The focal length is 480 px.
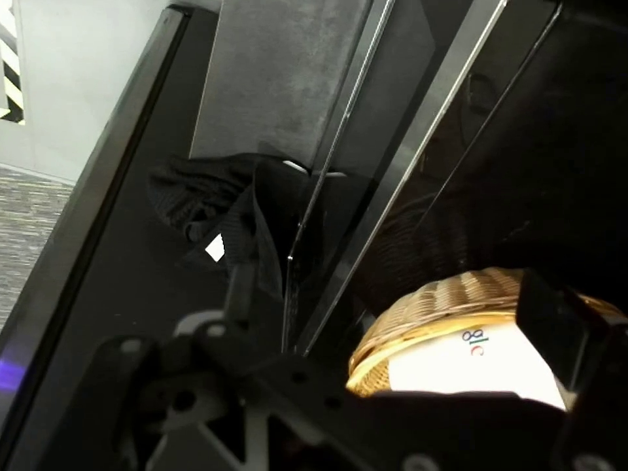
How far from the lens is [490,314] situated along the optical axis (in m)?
0.337

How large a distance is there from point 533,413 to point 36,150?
2188 mm

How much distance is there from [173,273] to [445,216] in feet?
1.762

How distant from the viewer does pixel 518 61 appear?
0.255 metres

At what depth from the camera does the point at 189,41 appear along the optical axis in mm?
1290

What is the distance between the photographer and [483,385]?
361mm

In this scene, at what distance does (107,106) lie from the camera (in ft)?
5.744

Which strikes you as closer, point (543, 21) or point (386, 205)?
point (543, 21)

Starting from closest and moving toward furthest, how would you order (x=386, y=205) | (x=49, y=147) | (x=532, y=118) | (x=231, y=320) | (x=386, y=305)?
(x=231, y=320) → (x=532, y=118) → (x=386, y=205) → (x=386, y=305) → (x=49, y=147)

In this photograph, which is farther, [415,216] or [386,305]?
[386,305]

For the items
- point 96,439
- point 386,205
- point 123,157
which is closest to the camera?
point 96,439

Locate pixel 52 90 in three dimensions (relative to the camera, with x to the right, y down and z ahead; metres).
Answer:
(-0.938, -0.519, 1.698)

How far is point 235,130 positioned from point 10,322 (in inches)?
15.85

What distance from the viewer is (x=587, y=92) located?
0.265 m

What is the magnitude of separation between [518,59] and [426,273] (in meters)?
0.192

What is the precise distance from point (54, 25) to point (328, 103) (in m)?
1.311

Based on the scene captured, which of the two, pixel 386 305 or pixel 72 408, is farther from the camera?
pixel 386 305

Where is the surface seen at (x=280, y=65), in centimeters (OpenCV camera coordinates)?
(-4.3, -22.1, 62.3)

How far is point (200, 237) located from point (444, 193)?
50.0 centimetres

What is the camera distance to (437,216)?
35.1 cm

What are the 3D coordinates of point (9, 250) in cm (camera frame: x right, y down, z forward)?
(-144.5, 7.3, 224.6)

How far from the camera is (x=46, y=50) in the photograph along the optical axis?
158.4cm

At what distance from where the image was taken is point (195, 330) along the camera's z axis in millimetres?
116
